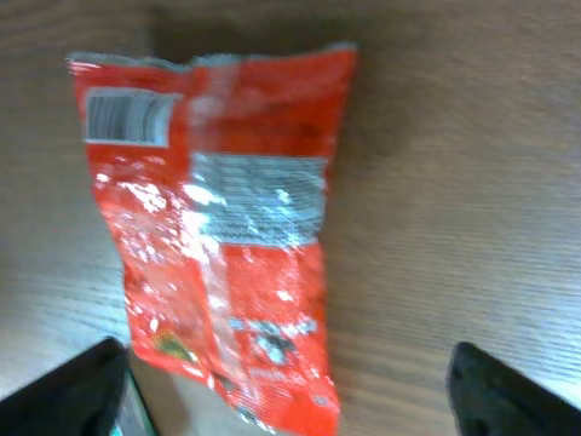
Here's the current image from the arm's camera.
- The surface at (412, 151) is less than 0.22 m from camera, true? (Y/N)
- Y.
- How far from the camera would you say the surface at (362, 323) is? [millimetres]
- I'd estimate 167 mm.
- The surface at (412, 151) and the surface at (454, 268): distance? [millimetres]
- 46 mm or so.
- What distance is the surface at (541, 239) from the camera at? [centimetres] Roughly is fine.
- I'd estimate 13 cm.
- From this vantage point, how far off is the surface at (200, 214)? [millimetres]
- About 135 mm.
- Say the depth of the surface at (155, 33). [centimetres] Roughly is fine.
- The surface at (155, 33) sits about 16 cm away.
